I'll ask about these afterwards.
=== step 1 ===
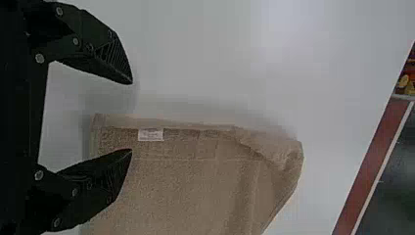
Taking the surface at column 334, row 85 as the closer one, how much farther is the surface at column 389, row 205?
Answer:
by 257.8 cm
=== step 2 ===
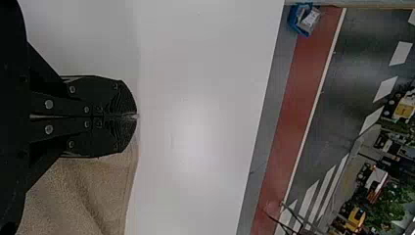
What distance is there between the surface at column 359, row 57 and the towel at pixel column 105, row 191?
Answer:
418.3 cm or so.
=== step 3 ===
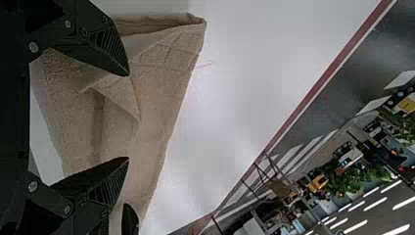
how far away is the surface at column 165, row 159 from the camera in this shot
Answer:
46.8 cm or so.
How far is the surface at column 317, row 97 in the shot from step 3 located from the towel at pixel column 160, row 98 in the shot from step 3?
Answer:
Best guess: 343.9 cm.
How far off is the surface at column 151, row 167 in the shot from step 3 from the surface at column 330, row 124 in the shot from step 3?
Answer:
Looks like 557.2 cm.
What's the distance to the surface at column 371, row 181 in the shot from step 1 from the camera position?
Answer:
The depth is 249.4 cm.
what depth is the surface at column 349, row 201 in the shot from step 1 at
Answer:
Close to 239.0 cm.
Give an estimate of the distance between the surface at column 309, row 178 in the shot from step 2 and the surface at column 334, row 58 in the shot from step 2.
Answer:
About 234.4 cm.
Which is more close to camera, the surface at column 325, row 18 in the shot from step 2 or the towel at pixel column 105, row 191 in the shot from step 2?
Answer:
The towel at pixel column 105, row 191 in the shot from step 2 sits closer.
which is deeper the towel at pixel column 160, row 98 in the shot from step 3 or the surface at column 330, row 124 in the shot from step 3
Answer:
The surface at column 330, row 124 in the shot from step 3.
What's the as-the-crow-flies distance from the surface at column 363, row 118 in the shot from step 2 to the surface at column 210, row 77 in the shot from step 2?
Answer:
I get 633.9 cm.
